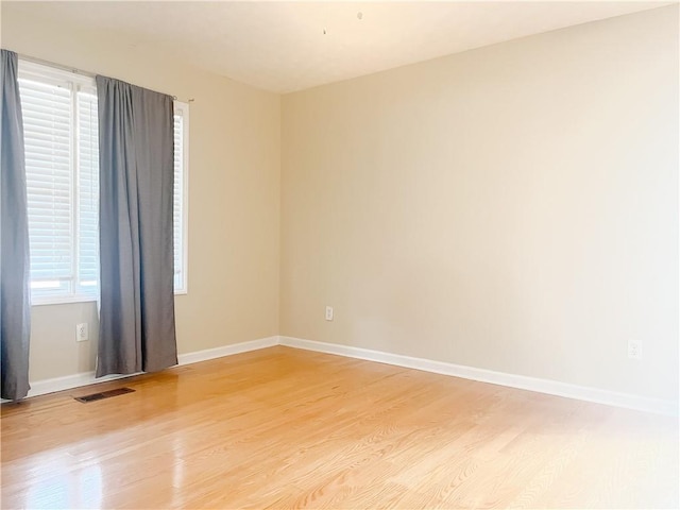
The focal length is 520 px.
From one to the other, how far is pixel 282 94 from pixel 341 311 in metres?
2.19

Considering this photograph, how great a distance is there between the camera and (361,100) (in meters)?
4.55

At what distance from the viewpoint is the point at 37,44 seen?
336cm

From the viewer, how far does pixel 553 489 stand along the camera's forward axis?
218 centimetres

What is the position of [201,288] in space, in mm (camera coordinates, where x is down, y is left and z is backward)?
(288, 1192, -4477)

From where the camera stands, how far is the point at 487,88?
3.84 metres

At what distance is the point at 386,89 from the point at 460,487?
3.24 m

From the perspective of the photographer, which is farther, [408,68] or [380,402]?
[408,68]

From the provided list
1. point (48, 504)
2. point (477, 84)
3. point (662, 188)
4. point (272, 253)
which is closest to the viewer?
point (48, 504)

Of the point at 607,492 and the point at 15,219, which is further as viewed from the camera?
the point at 15,219

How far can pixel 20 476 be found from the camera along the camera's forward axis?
2223mm

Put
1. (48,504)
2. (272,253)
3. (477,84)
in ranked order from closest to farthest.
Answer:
(48,504) < (477,84) < (272,253)

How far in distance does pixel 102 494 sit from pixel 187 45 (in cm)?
306

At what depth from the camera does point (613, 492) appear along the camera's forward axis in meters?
2.16

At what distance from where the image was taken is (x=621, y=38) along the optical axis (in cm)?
329

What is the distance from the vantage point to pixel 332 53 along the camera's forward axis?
3984 mm

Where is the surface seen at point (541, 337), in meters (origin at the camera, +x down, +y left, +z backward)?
(0.57, -1.40, -3.63)

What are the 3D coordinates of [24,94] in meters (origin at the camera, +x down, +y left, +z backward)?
(-1.03, 2.01, -3.33)

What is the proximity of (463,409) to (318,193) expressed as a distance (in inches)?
96.9

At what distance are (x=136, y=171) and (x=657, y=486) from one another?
3.61 m

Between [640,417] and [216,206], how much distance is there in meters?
3.51

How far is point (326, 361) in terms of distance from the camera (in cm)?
447

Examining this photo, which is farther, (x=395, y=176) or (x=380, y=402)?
(x=395, y=176)
